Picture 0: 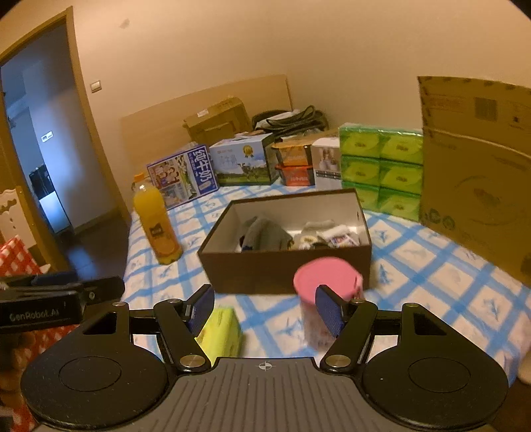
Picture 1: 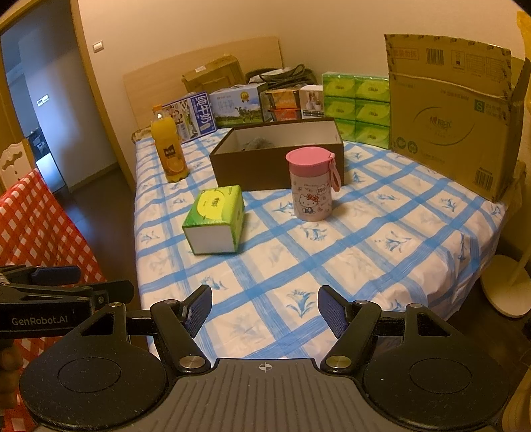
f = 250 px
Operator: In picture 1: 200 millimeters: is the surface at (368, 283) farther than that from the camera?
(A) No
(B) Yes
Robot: (B)
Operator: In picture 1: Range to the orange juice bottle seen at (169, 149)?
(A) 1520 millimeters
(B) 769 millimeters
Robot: (B)
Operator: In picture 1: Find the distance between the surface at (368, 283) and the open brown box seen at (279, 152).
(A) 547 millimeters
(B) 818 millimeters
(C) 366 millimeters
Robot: (C)
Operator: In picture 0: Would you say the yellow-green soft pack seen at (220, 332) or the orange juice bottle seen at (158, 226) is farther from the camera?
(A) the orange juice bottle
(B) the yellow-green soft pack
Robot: (A)
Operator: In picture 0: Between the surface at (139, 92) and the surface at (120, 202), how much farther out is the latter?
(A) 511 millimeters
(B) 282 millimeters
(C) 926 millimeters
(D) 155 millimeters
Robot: (B)
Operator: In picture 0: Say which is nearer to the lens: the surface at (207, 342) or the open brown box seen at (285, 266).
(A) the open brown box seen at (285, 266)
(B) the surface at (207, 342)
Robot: (B)
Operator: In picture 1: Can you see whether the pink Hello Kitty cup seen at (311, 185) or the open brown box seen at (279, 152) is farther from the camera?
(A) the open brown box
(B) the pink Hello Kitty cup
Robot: (A)
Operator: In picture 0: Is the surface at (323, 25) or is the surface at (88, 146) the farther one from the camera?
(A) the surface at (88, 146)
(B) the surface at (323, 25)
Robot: (A)
